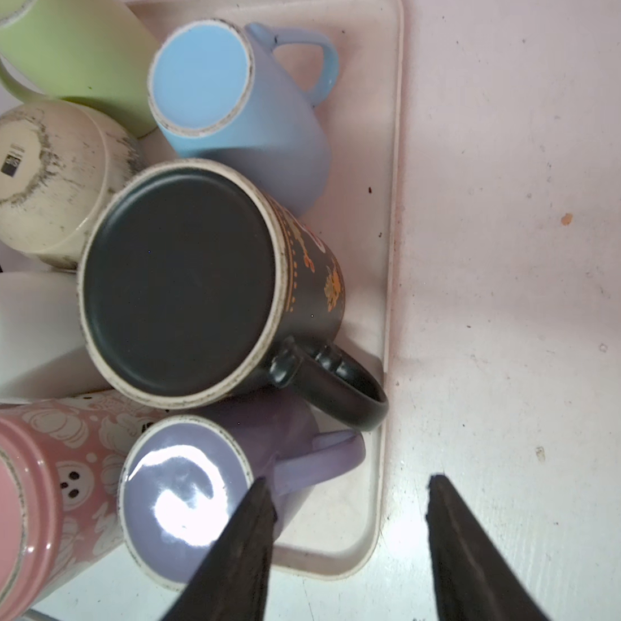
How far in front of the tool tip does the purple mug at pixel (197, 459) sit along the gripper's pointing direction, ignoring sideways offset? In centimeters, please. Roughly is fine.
6
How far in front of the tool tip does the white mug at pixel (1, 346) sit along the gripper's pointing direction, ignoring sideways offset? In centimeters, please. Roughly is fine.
10
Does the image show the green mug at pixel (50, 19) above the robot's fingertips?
yes
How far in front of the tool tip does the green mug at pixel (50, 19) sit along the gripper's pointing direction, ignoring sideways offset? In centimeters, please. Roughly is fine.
19
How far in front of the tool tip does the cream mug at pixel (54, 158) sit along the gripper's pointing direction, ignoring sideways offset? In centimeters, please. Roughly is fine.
16
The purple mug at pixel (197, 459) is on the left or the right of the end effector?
left
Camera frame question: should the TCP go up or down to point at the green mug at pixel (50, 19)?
up
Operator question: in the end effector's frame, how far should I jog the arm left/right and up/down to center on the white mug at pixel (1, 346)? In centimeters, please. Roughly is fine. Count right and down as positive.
[-17, 3]
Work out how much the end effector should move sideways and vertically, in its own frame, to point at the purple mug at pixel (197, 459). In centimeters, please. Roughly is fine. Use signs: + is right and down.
[-7, 6]
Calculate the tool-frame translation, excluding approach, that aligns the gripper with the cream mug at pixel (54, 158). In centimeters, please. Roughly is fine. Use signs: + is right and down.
[-16, -5]
